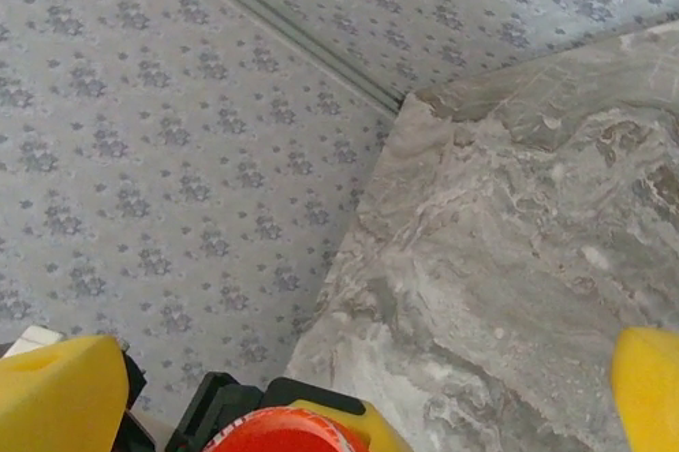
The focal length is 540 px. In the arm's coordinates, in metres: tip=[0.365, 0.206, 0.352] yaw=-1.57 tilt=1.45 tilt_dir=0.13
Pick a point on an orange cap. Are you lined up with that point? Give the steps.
Orange cap: pixel (283, 443)
Spot straight below the gripper: below the picture
Gap right in the picture ≈ -0.054 m
Gap up in the picture ≈ 0.012 m
Picture right, in the arm's axes = (cos(yaw), sin(yaw)) = (cos(-1.57), sin(-1.57)) = (0.001, -1.000)
Picture up, in the arm's axes = (-sin(yaw), cos(yaw)) = (1.000, 0.001)
Move = gap right × picture right + gap up × picture up = -0.054 × (0.001, -1.000) + 0.012 × (1.000, 0.001) = (0.012, 0.054) m
Goal = tip + move = (0.365, 0.206) + (0.012, 0.054) = (0.377, 0.260) m
Distance to move = √(0.012² + 0.054²) = 0.055 m
Lined up (within 0.02 m)? 0.055 ≥ 0.02, so no
